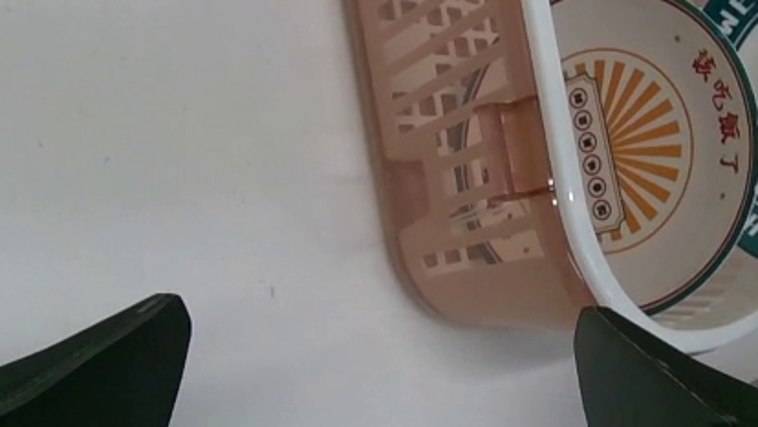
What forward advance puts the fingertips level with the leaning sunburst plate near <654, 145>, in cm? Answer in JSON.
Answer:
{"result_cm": 21.7}
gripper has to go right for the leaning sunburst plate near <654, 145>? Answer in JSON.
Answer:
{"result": true}
